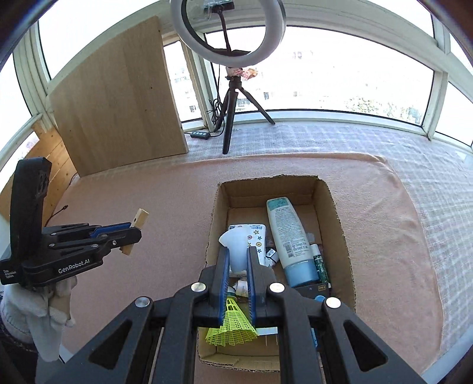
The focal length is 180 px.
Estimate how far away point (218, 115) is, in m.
0.47
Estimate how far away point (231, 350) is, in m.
0.18
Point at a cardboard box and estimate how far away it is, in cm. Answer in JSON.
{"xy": [240, 200], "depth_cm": 31.5}
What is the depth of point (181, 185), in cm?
39.7
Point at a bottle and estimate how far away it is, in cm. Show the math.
Pixel: (291, 242)
Opposite edges: (275, 245), (306, 236)
Apparent span = √((306 − 275)² + (245 − 236)²) = 32 px
Physical span ≈ 4.5 cm
Depth = focal length × physical span ÷ apparent span = 180 × 4.5 ÷ 32 = 25.3 cm
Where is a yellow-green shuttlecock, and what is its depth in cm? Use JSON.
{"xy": [242, 333], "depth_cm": 18.0}
